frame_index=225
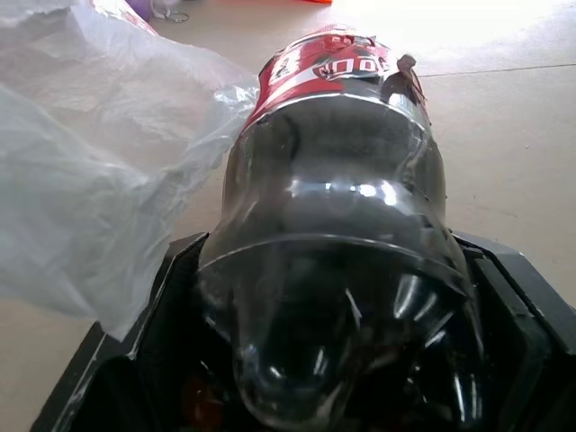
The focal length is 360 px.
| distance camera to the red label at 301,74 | 9.2 cm. |
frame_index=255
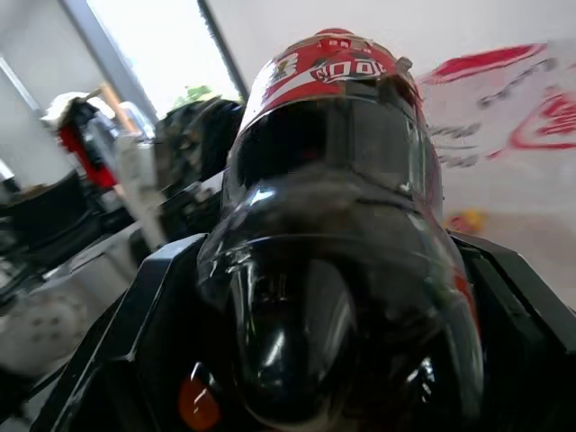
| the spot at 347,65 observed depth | 9.3 cm. |
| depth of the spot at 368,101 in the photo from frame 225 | 7.8 cm. |
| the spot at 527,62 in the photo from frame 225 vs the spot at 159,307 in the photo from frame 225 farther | The spot at 527,62 in the photo from frame 225. |
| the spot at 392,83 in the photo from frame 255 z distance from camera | 9.1 cm. |
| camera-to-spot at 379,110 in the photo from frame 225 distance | 7.7 cm. |
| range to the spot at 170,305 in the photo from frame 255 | 6.5 cm. |
